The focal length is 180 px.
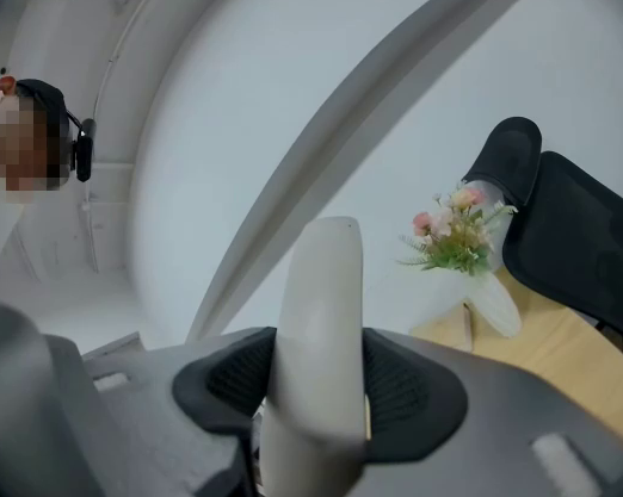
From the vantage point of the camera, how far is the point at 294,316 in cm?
10.7

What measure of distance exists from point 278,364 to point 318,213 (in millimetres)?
650

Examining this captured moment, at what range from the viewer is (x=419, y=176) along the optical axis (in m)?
0.522

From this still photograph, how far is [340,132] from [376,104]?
0.175 meters

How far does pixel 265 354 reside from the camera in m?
0.099

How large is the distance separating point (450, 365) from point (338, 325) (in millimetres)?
61

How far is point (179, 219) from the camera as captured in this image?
0.881 meters

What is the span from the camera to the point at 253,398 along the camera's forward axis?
8.5 cm

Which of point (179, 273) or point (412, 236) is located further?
point (179, 273)

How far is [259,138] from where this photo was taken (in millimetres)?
560

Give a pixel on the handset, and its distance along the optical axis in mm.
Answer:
(315, 353), 96 mm

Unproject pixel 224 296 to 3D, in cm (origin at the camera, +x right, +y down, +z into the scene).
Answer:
(-56.6, 31.5, 110.7)

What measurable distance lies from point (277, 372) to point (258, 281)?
2.902 ft

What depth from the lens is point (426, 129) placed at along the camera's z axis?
0.475 meters

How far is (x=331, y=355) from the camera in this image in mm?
95

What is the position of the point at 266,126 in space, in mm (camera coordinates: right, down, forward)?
(-158, -419, 539)

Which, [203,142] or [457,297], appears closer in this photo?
[457,297]
